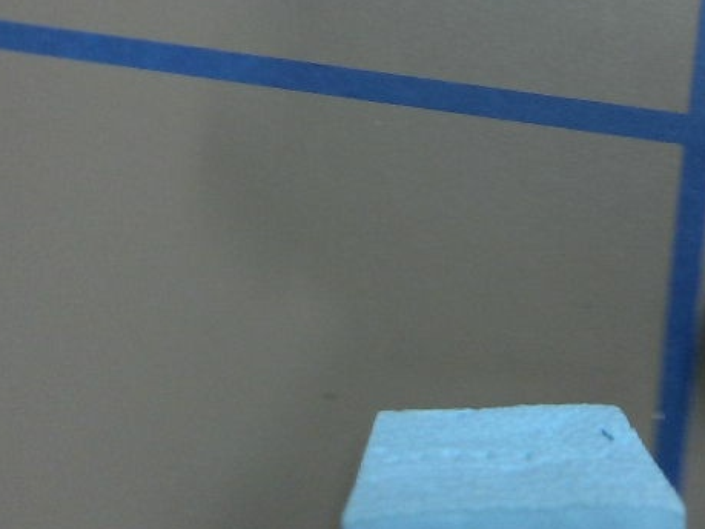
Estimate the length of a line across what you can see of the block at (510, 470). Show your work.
Actual span ~ 6.2 cm
Edges: (360, 470), (658, 470)
Apparent span = 658 - 360 = 298 px
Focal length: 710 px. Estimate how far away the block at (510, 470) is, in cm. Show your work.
Depth = focal length * actual span / apparent span = 710 * 6.2 / 298 = 14.8 cm
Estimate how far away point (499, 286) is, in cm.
23.0
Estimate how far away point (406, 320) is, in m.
0.230
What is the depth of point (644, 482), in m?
0.138
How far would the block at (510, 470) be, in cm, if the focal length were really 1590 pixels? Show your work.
Depth = focal length * actual span / apparent span = 1590 * 6.2 / 298 = 33.1 cm
